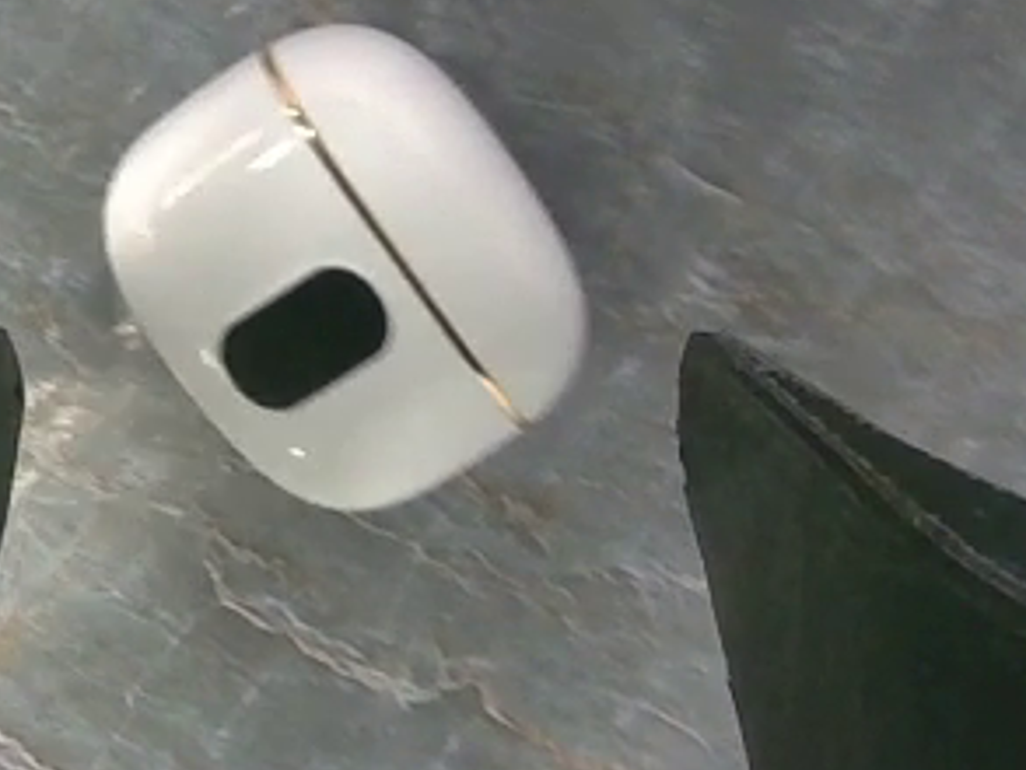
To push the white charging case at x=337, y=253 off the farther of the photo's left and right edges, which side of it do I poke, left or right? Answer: left
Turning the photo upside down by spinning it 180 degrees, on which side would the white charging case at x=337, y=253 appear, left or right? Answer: right
